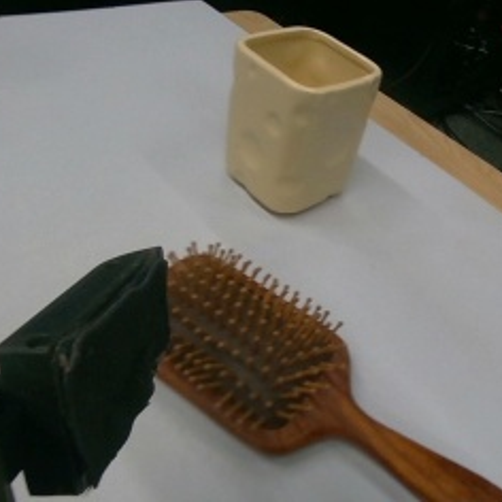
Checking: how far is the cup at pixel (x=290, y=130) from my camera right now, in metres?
0.300 metres

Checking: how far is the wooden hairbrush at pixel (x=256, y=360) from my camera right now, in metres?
0.240 metres

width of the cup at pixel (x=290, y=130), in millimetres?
97 millimetres

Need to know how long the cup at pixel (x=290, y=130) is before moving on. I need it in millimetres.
137 millimetres

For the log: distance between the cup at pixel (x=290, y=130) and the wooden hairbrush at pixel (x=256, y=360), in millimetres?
148 millimetres

